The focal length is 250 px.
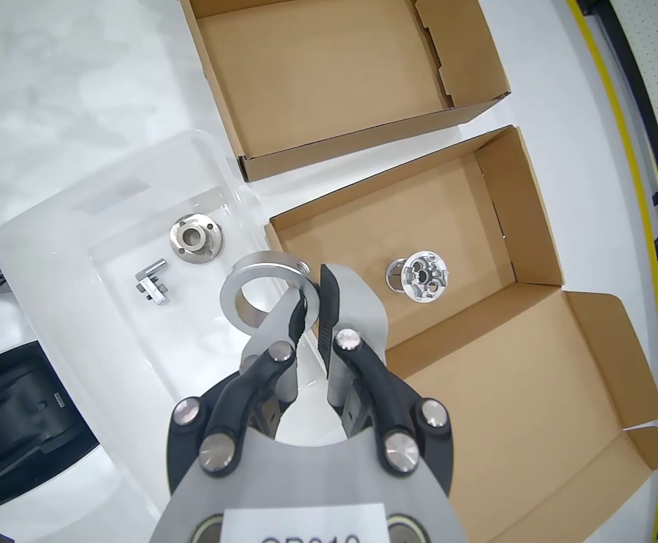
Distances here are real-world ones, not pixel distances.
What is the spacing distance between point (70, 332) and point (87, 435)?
12.6 centimetres

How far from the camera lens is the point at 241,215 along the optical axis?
0.290 metres

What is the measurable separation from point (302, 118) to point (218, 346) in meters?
0.290

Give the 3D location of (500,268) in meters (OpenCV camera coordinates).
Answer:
(0.238, -0.004, 0.343)

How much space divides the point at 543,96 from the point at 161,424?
720mm

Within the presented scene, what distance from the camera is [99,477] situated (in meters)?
0.270

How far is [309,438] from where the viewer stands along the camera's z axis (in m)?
0.306

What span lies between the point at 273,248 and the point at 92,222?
218 mm

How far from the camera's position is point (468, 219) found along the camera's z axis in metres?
0.335

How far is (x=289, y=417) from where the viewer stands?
0.300m

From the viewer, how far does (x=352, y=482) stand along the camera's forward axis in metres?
0.054

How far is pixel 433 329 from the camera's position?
1.045 ft

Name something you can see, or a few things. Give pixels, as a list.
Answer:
- flat metal ring [256,305]

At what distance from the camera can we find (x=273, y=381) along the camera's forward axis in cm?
8.0

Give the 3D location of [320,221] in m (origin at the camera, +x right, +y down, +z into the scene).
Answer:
(-0.013, -0.060, 0.305)
